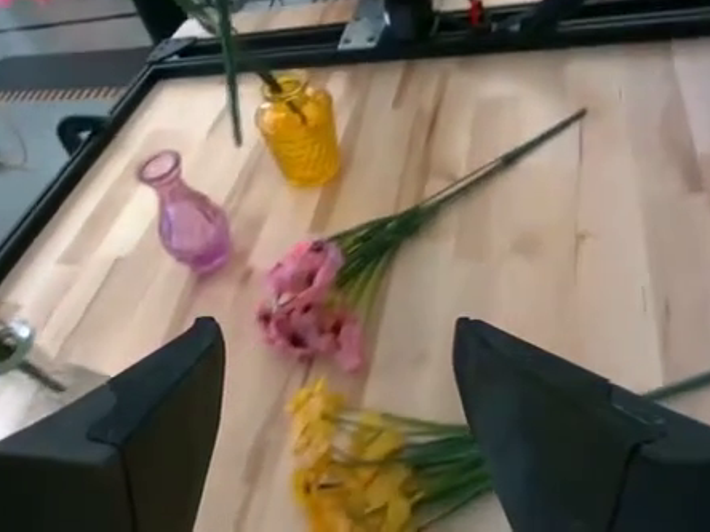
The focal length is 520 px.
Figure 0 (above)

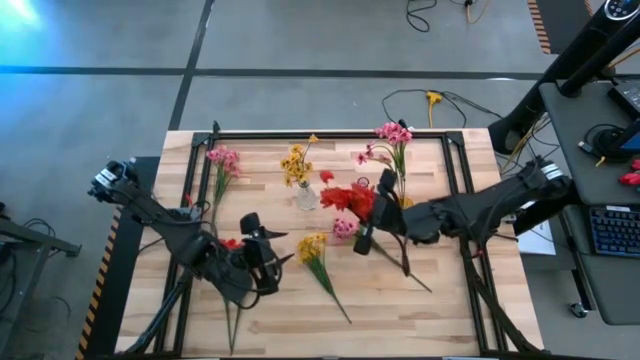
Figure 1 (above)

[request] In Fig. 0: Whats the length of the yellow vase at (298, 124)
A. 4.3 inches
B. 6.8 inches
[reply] A. 4.3 inches
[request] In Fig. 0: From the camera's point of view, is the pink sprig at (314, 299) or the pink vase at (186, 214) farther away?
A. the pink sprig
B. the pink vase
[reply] B. the pink vase
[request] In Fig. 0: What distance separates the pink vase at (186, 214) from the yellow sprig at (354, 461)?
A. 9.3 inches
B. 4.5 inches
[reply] A. 9.3 inches
